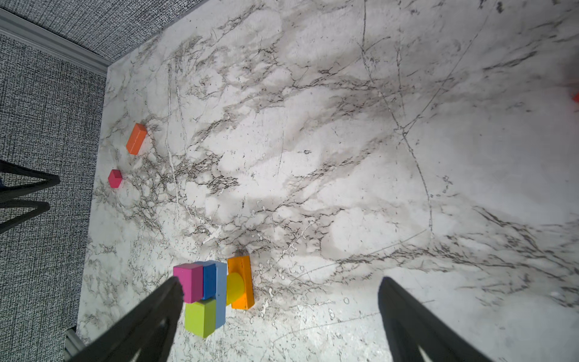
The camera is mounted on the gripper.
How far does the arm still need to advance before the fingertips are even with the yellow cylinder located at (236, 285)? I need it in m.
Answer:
Roughly 0.101 m.
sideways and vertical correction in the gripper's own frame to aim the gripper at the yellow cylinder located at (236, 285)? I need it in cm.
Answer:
In gripper coordinates, pointing the fingers straight at the yellow cylinder located at (236, 285) calls for a shift of 5.3 cm left and 13.6 cm down.
